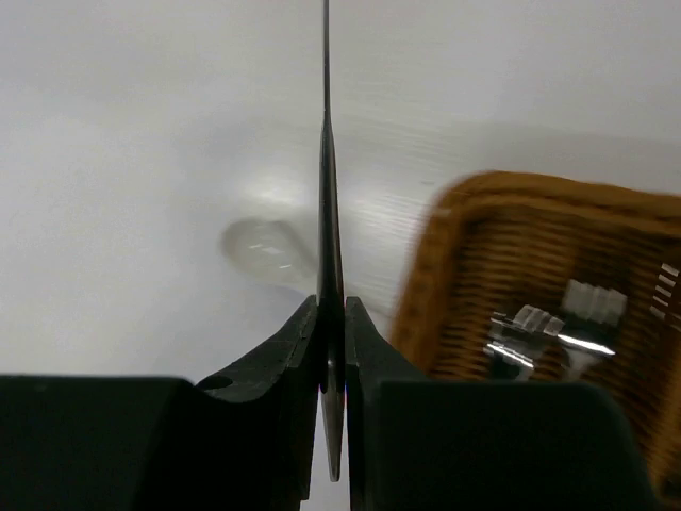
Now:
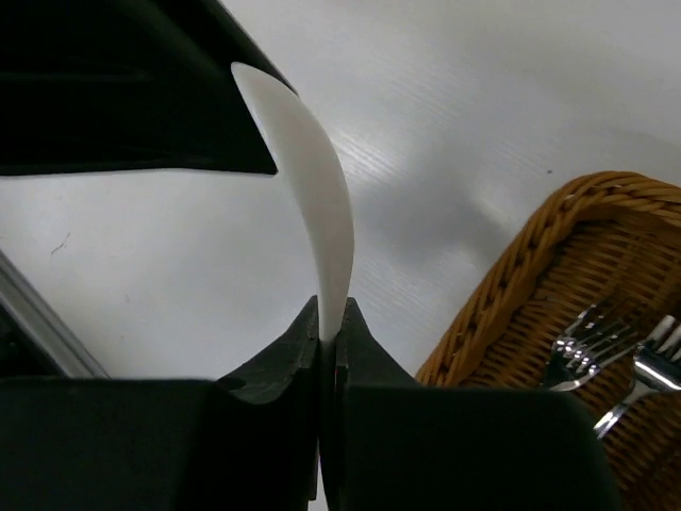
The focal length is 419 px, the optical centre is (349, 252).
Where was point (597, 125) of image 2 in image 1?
[456, 128]
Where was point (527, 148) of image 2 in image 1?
[402, 167]
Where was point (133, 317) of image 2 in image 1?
hidden
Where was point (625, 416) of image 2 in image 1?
hidden
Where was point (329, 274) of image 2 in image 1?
moved
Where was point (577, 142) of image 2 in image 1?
[444, 148]
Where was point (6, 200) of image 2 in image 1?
out of view
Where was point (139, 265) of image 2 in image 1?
hidden
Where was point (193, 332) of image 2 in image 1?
hidden
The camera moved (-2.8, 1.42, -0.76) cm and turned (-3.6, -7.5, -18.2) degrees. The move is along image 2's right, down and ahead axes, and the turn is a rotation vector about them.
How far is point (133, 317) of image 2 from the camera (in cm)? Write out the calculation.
In image 1: hidden, so can't triangulate
Depth ~ 41.5 cm
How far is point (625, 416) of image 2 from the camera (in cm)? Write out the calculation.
In image 1: hidden, so can't triangulate
Depth ~ 23.9 cm
